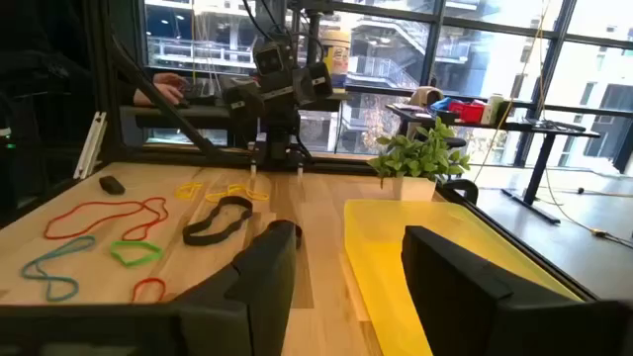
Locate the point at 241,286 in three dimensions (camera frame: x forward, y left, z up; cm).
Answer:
(6.3, 1.6, -2.1)

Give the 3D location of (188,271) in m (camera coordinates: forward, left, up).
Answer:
(0.377, 0.161, -0.110)

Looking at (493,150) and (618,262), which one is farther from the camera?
(493,150)

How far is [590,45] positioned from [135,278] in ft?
15.311

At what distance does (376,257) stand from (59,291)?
1.196 ft

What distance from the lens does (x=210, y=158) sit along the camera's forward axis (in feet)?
2.428

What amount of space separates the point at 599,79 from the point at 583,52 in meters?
0.393

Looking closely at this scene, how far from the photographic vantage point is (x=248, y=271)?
0.229 feet

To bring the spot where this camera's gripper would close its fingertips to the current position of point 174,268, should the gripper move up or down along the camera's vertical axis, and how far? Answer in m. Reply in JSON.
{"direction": "down", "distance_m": 0.088}

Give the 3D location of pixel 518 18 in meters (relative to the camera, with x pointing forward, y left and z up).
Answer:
(3.291, -2.014, 1.665)

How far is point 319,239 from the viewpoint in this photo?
1.567ft

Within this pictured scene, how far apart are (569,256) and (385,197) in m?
2.359

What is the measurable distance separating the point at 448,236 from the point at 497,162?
11.751 ft

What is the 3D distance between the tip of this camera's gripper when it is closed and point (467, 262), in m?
0.041

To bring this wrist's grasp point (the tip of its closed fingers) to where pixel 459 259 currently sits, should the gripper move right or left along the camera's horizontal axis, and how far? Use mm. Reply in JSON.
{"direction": "right", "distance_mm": 21}

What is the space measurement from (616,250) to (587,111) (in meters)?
1.977

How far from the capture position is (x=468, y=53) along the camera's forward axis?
334.3 centimetres

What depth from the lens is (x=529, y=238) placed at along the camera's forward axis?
8.219ft

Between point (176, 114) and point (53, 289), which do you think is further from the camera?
point (176, 114)

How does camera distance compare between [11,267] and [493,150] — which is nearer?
[11,267]

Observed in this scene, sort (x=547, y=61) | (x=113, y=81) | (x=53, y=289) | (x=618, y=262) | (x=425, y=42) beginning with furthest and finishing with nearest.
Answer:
(x=547, y=61)
(x=425, y=42)
(x=618, y=262)
(x=113, y=81)
(x=53, y=289)

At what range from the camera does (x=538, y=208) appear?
3.122 meters

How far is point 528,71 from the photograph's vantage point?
3.498 metres

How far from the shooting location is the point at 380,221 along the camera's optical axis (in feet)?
1.552

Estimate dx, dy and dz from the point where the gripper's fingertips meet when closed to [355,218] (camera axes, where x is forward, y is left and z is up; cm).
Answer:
(34.6, -3.4, -3.7)

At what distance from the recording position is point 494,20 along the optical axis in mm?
3268

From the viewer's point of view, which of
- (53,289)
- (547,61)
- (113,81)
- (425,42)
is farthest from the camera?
(547,61)
